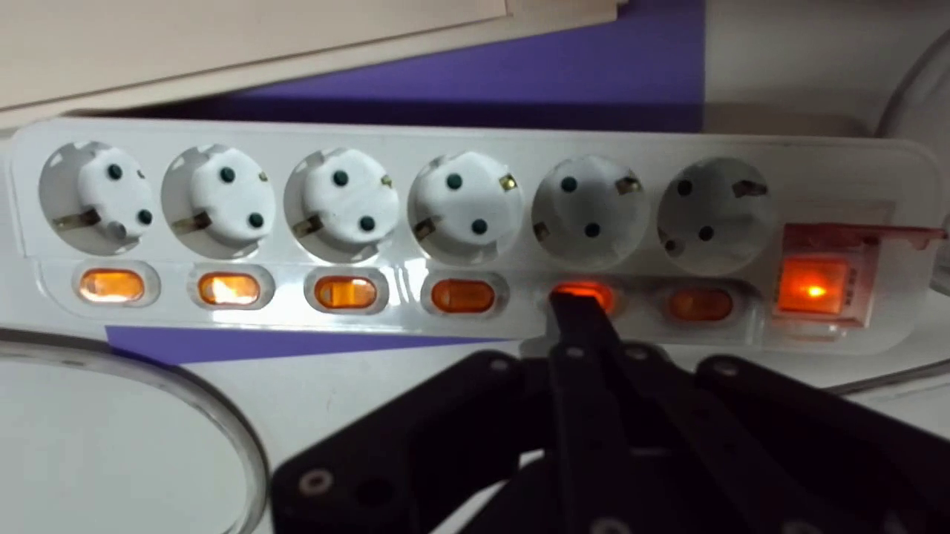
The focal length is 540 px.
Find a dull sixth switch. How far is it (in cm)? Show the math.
Position in the image: (700, 304)
Opposite edges: (667, 304), (732, 304)
Span in pixels = 732 − 667 = 65 px
True span ≈ 2.3 cm
Distance from the camera = focal length × true span ÷ span in pixels = 540 × 2.3 ÷ 65 = 19.1 cm
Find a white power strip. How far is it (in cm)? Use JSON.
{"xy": [404, 268], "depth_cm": 19.1}
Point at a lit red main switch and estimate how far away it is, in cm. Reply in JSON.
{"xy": [813, 285], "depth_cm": 19.2}
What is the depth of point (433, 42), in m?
0.184
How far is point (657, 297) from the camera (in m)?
0.193
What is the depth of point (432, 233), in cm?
19.8
